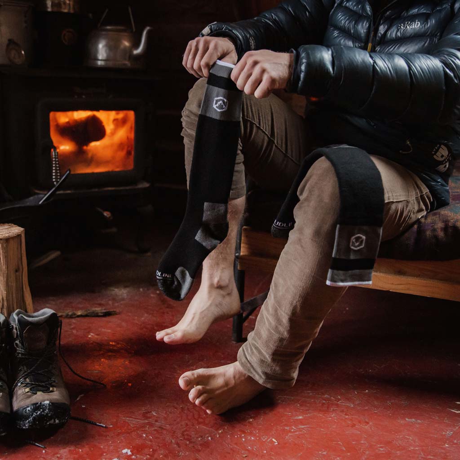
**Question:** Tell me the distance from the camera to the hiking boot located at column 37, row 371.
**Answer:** 6.1 feet

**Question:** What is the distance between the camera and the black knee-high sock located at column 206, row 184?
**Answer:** 6.1 feet

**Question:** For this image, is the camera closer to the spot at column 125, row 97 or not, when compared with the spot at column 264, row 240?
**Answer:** Nope

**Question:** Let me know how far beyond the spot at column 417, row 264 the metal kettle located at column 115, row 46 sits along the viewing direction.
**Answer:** 2.4 feet

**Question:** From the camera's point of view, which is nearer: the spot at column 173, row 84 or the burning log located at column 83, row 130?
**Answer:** The burning log located at column 83, row 130

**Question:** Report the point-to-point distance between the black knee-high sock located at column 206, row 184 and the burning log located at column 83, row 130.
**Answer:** 3.2 feet

